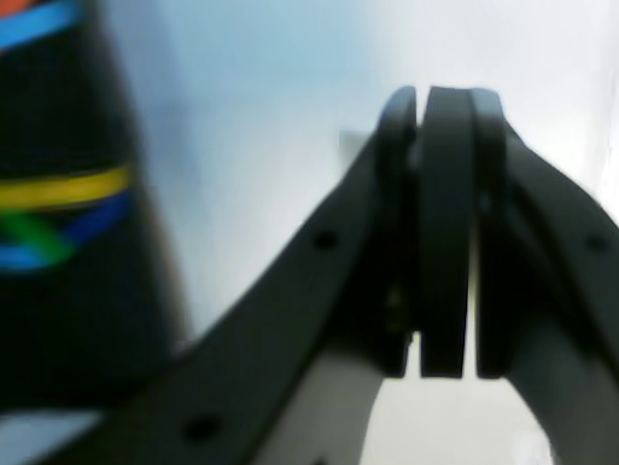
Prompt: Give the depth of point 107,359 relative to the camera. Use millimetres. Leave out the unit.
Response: 209

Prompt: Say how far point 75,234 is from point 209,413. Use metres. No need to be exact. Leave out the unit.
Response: 0.14

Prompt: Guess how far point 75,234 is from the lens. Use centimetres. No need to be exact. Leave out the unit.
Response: 20

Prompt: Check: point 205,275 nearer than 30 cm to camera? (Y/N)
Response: Y.

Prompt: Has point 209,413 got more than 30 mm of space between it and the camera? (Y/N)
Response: Y.

